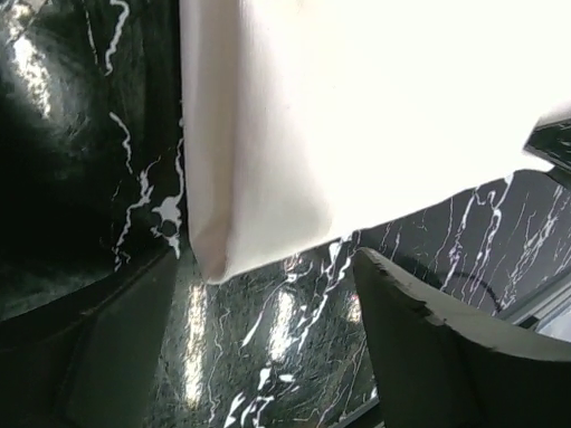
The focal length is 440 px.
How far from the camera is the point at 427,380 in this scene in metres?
0.083

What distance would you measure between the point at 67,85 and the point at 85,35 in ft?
0.044

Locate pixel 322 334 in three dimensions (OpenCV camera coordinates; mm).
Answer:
(20, 67, 245)

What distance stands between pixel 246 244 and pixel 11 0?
86 mm

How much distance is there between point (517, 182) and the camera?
0.337 m

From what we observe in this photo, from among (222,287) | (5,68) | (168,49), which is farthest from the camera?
(222,287)

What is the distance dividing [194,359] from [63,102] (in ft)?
0.393

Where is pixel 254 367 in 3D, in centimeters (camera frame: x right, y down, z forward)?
(-1.6, 7.6, 21.6)

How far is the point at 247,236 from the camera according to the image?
13.4 centimetres

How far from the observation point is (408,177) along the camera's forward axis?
0.184 m

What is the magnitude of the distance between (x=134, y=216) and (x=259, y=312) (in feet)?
0.279

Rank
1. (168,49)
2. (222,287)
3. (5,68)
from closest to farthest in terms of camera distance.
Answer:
(5,68)
(168,49)
(222,287)

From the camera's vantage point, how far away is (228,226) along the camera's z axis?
0.133 m

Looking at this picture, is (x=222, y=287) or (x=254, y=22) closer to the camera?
(x=254, y=22)

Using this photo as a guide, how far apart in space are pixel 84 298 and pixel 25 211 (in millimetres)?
37

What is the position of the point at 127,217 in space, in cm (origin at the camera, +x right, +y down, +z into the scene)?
(-4.9, 0.1, 13.4)

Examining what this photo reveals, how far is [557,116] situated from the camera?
26.0cm

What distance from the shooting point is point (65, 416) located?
0.072 meters

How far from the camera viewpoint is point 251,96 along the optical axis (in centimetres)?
11.3

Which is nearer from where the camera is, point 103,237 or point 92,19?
point 92,19

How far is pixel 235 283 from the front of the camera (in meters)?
0.180

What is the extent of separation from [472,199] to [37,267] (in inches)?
10.35

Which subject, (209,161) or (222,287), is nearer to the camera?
(209,161)
